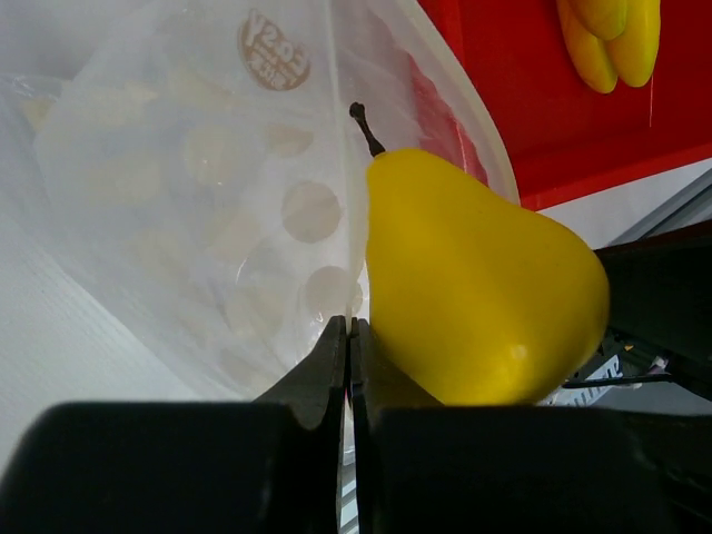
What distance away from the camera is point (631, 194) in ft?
1.462

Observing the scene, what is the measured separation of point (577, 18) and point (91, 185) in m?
0.364

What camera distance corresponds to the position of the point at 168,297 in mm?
301

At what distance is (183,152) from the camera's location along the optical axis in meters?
0.283

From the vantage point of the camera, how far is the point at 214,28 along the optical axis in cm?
26.8

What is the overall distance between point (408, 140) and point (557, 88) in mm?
156

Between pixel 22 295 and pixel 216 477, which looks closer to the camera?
pixel 216 477

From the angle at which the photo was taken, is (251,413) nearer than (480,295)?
Yes

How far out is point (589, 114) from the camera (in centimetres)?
39.0

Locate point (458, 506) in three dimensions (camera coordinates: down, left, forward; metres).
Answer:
(0.016, -0.007, 0.029)

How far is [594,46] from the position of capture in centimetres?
33.0

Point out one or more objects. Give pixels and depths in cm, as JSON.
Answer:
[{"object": "pear", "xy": [478, 300], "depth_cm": 11.6}]

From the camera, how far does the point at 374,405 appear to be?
0.074m

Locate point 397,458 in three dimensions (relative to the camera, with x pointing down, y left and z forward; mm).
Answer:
(14, -3, 33)

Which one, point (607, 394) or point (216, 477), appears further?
point (607, 394)

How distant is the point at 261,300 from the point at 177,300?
5.8 centimetres

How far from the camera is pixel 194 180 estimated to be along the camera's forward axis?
0.290m

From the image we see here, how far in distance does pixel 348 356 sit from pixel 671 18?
0.443 metres
